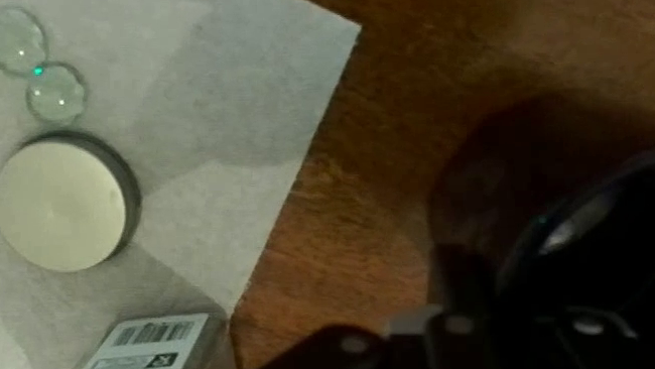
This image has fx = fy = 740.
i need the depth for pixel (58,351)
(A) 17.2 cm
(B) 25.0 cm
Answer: (B)
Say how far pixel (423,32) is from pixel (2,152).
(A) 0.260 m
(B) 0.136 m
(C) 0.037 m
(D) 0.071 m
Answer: (B)
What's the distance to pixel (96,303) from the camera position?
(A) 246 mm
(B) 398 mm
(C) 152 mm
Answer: (A)
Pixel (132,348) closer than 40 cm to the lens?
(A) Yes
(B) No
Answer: (A)
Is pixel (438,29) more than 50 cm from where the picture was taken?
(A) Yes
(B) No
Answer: (B)
